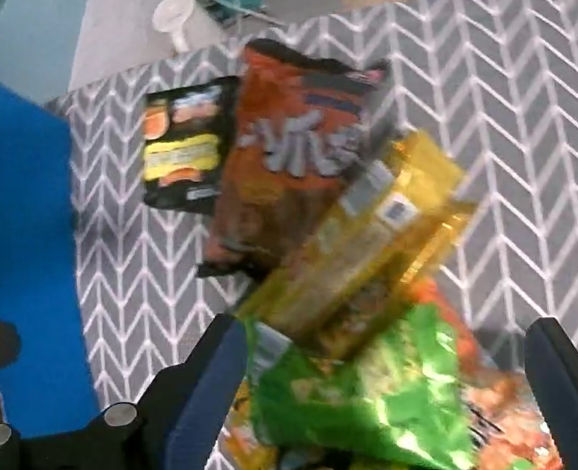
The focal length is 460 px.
larger camera distance the spot at pixel (525, 397) or the spot at pixel (257, 385)	The spot at pixel (257, 385)
camera depth of the spot at pixel (197, 466)	3.3 in
the spot at pixel (108, 18) distance to camera	36.9 in
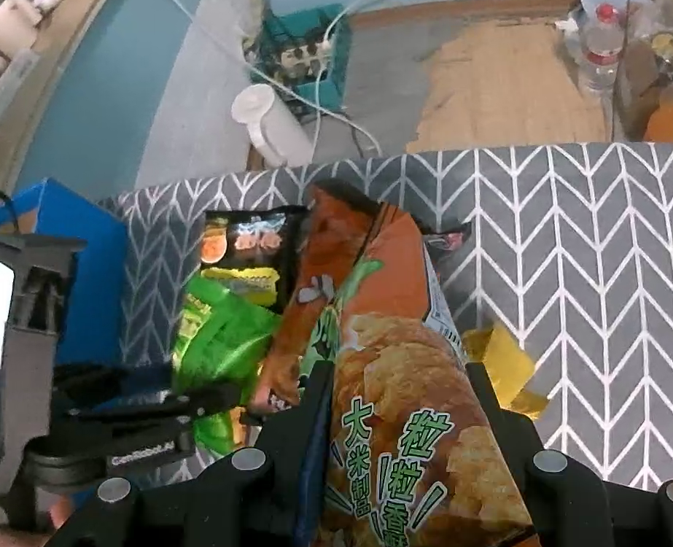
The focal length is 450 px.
larger camera distance the spot at pixel (396, 536) or the spot at pixel (634, 86)	The spot at pixel (634, 86)
camera depth of the spot at pixel (509, 505)	2.5 in
the spot at pixel (371, 260) distance to camera	5.6 in
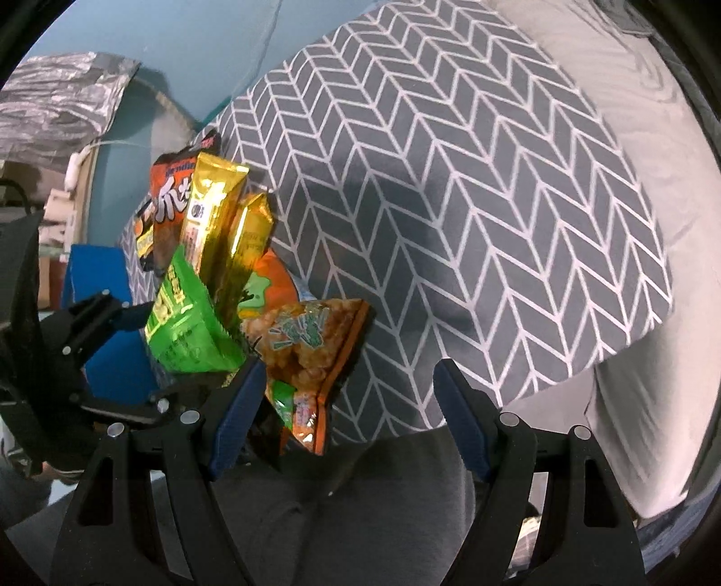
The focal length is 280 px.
larger camera distance the spot at pixel (245, 125) or the spot at pixel (158, 89)	The spot at pixel (158, 89)
camera depth of the spot at pixel (219, 435)	2.6 in
the spot at pixel (176, 112) distance to camera	33.8 in
